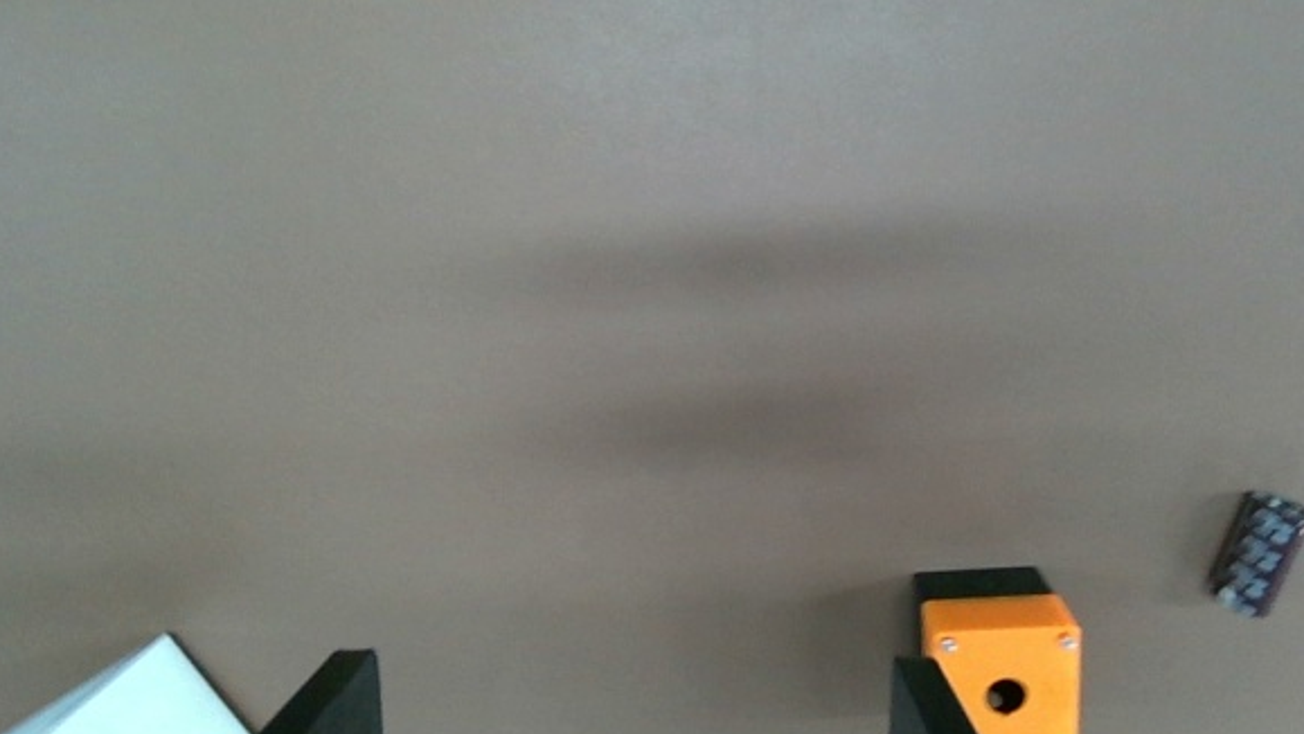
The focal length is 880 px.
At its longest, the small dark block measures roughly 68 millimeters.
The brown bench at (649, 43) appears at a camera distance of 431 millimeters.
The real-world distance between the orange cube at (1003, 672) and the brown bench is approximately 363 millimeters.
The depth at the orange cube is 441 millimeters.
